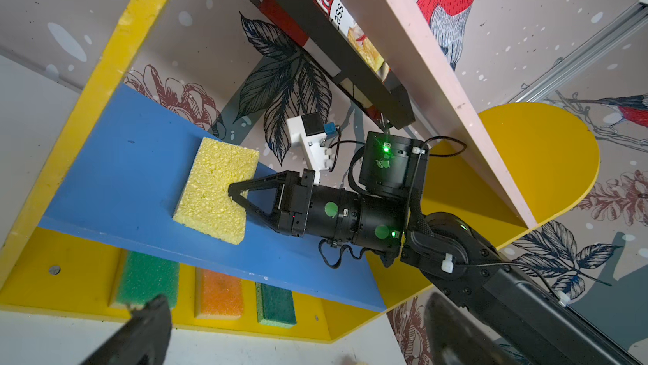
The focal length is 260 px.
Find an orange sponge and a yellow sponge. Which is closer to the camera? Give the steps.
Orange sponge: pixel (218, 299), depth ≈ 37.2 cm
Yellow sponge: pixel (208, 211), depth ≈ 29.1 cm
Compare the depths: 29.1 < 37.2
Closer to the camera: yellow sponge
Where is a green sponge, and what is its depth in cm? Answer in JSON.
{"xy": [275, 310], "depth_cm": 43.3}
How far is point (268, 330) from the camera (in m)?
0.426
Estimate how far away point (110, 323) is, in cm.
29.6
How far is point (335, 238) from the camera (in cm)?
29.4
